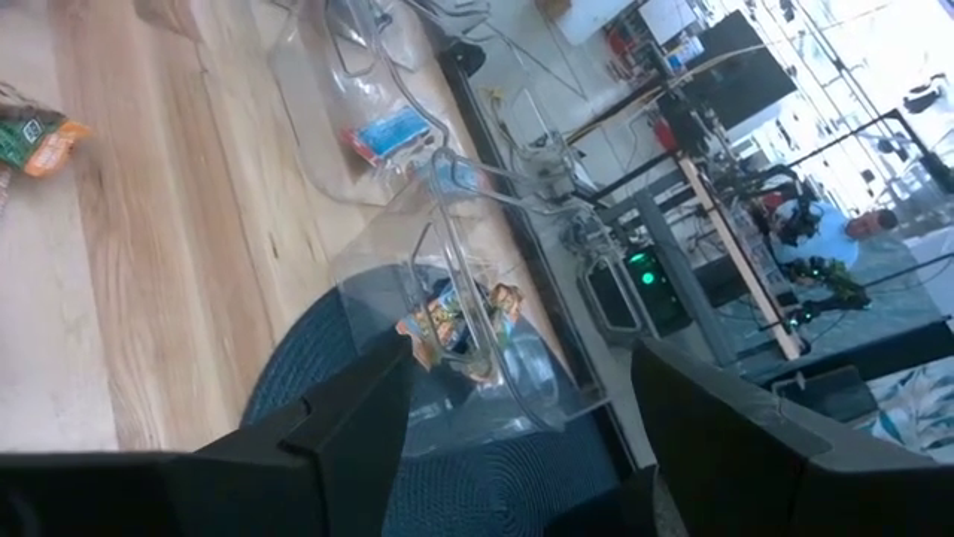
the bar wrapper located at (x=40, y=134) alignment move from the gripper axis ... 20.4 cm left, then 3.8 cm up.
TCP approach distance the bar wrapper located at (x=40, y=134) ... 12.3 cm.
